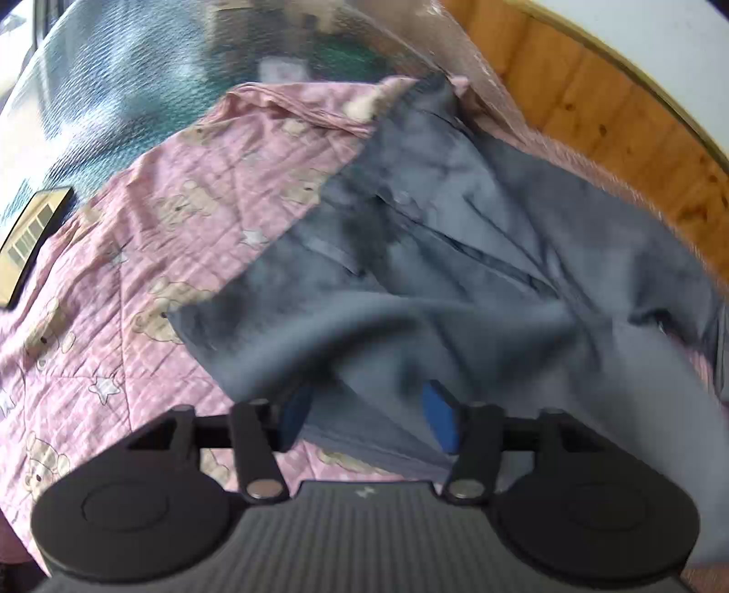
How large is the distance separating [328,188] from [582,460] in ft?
1.046

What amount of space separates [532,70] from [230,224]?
47.3 centimetres

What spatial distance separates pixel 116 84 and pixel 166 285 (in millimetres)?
388

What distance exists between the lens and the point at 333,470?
19.6 cm

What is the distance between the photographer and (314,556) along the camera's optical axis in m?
0.042

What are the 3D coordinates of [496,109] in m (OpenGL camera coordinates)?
(0.196, 0.297, -0.426)

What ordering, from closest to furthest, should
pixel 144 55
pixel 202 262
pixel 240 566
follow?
pixel 240 566, pixel 202 262, pixel 144 55

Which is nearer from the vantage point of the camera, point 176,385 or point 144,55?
point 176,385

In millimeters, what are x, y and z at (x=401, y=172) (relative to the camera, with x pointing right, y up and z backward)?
(36, 141, -340)

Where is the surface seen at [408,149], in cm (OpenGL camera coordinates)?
(4.6, 17.5, -35.2)

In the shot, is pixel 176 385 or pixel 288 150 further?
pixel 288 150

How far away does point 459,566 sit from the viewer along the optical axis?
4.0 cm

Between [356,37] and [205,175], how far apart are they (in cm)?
33.8

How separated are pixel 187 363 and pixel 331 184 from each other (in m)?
0.218

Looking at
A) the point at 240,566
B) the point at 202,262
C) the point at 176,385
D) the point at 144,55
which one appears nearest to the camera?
the point at 240,566

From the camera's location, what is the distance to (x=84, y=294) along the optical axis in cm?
21.7

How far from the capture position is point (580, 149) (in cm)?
43.1

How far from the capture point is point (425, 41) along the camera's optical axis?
39.0 cm

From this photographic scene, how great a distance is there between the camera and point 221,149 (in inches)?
13.03

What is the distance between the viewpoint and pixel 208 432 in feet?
0.274

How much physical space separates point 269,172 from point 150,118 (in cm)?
23.0

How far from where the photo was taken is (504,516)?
49 mm

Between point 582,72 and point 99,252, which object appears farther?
point 582,72
